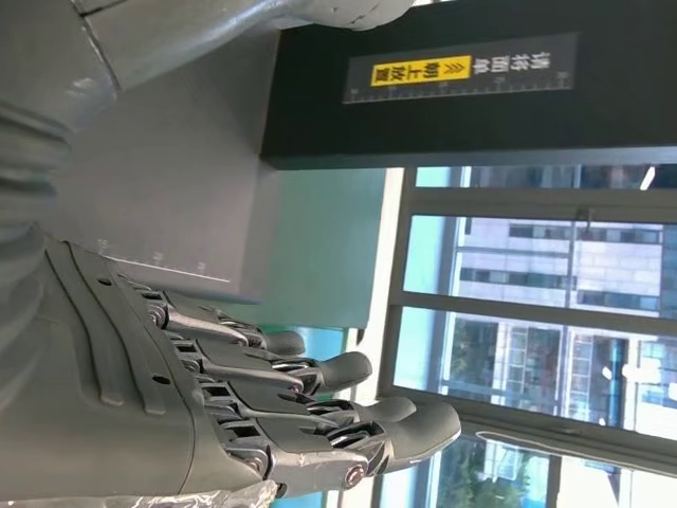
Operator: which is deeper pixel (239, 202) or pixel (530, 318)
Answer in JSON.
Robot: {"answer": "pixel (530, 318)"}
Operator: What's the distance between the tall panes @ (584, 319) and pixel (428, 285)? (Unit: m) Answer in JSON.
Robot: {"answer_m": 0.75}
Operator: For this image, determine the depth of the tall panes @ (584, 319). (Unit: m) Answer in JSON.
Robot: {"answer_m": 2.04}
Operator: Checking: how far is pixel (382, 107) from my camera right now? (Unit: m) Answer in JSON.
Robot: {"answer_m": 0.43}
